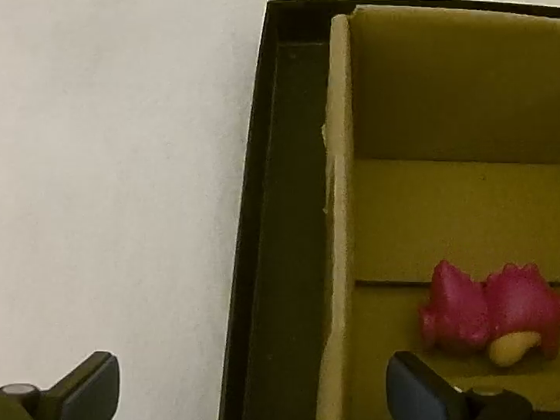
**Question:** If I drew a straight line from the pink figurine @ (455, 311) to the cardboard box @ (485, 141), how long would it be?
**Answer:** I get 9.2 centimeters.

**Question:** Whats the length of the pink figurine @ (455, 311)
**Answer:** It's about 3.8 centimeters long.

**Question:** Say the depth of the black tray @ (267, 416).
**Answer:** About 22.5 centimeters from the camera.

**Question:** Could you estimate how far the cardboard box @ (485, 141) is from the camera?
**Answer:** The camera is 25.4 centimeters from the cardboard box @ (485, 141).

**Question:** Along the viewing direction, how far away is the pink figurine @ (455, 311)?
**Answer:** About 20.8 centimeters from the camera.

